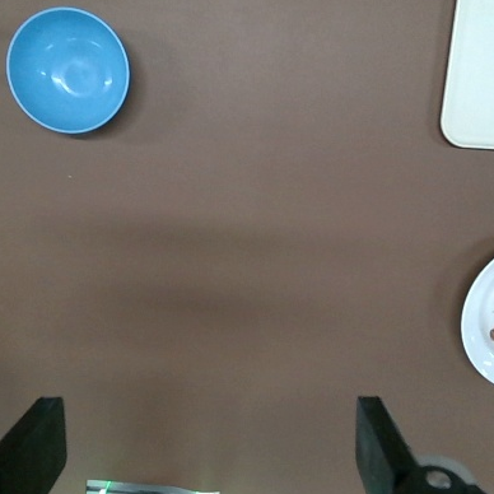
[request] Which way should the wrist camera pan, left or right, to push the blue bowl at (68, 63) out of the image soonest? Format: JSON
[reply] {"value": "right"}
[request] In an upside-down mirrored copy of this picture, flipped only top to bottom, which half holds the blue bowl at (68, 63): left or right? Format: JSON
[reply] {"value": "left"}
